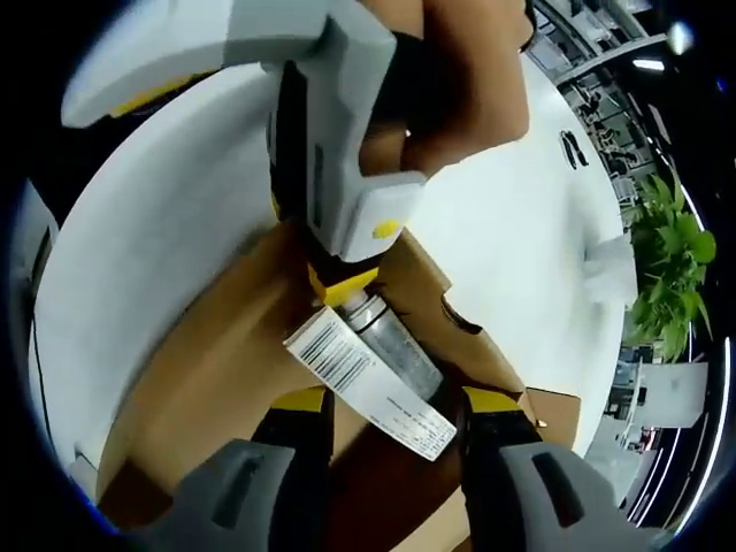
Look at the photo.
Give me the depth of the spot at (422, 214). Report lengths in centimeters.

It's about 21.7 centimeters away.

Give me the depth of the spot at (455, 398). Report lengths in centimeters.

It's about 15.7 centimeters away.

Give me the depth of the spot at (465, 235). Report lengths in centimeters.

It's about 23.6 centimeters away.

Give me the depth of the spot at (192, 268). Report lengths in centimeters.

It's about 13.2 centimeters away.

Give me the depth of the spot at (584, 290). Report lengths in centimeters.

It's about 38.2 centimeters away.

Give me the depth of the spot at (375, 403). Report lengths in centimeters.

It's about 11.0 centimeters away.

